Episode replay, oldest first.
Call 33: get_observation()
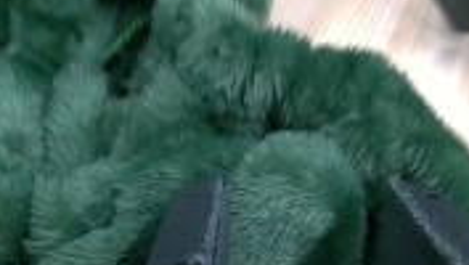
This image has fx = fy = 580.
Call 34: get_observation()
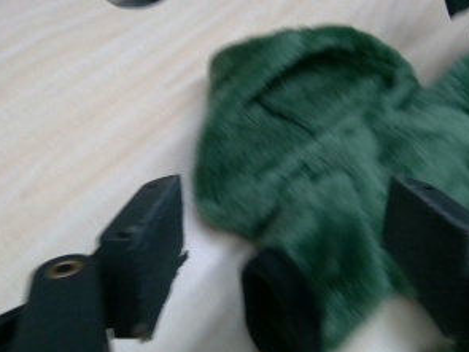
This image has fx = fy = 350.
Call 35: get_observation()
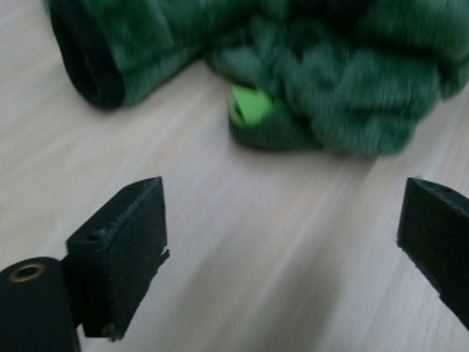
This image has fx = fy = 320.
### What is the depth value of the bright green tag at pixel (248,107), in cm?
14.2

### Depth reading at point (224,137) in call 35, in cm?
15.7

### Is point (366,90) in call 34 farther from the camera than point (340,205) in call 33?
yes

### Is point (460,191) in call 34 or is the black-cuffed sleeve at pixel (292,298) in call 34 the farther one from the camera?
point (460,191) in call 34

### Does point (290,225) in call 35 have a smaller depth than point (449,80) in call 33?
yes

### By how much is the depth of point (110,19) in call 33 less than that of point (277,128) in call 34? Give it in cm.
3.5

